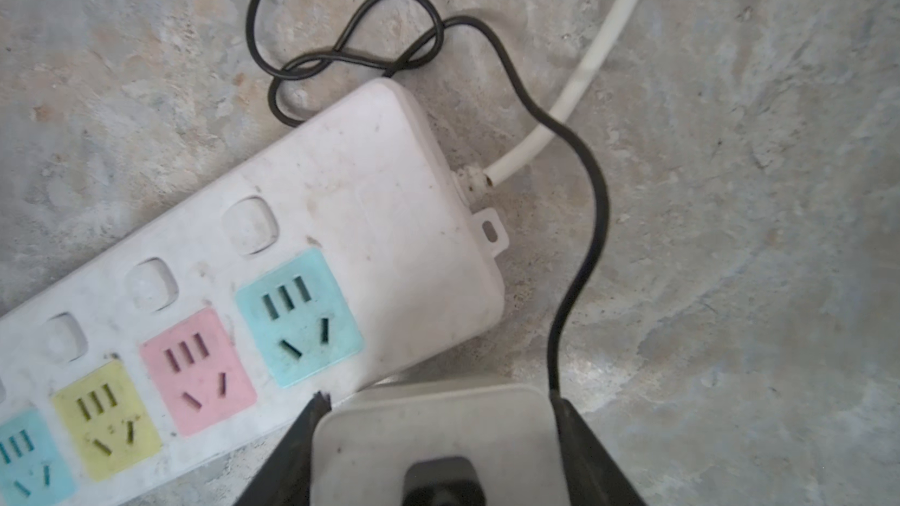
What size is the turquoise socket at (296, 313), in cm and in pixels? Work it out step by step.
Real size ≈ 3.3 cm
Edge pixels: (275, 269), (323, 369)
Size in the image = √((323 − 275)² + (369 − 269)²) = 111 px
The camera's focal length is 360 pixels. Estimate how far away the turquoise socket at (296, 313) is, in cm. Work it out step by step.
Distance from the camera = focal length × real size / size in the image = 360 × 3.3 / 111 = 10.7 cm
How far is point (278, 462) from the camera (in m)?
0.07
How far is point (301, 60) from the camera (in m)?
0.14
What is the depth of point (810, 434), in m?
0.13
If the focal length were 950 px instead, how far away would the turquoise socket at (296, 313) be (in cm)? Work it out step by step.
Distance from the camera = focal length × real size / size in the image = 950 × 3.3 / 111 = 28.2 cm
